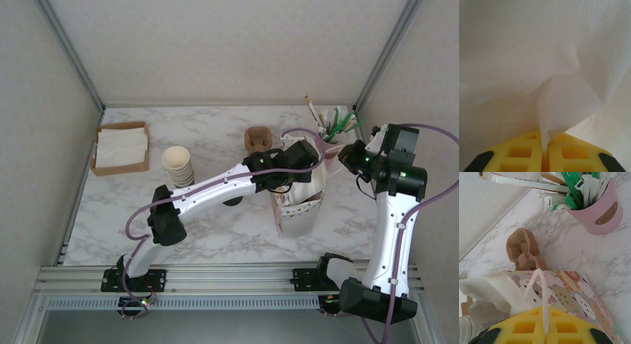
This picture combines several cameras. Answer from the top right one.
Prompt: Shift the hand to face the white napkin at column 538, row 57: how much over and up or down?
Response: The lateral and vertical move bringing the gripper in line with the white napkin at column 538, row 57 is 0.004 meters to the left and 0.051 meters up.

